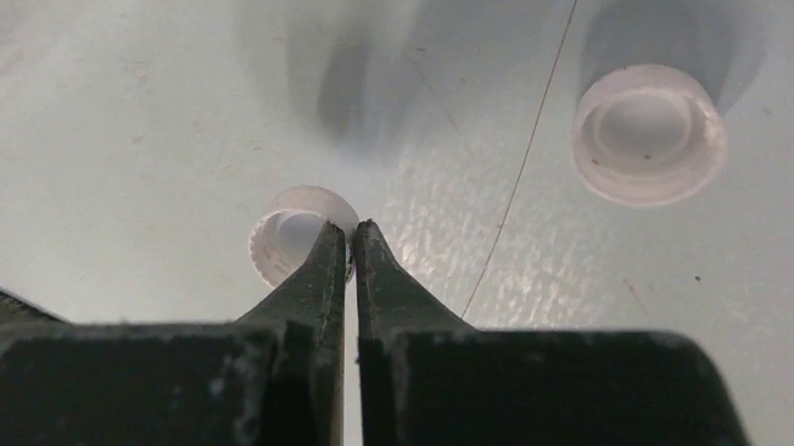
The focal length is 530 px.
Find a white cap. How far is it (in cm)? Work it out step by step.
Location: (648, 128)
Edge pixels: (613, 72), (677, 200)
Size in the image = √((677 − 613)² + (200 − 72)²) = 143 px
Actual size ≈ 3.3 cm
Depth = focal length × actual size / size in the image = 530 × 3.3 / 143 = 12.2 cm
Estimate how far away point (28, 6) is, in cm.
18.4
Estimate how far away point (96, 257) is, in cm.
25.6
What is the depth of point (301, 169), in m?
0.18
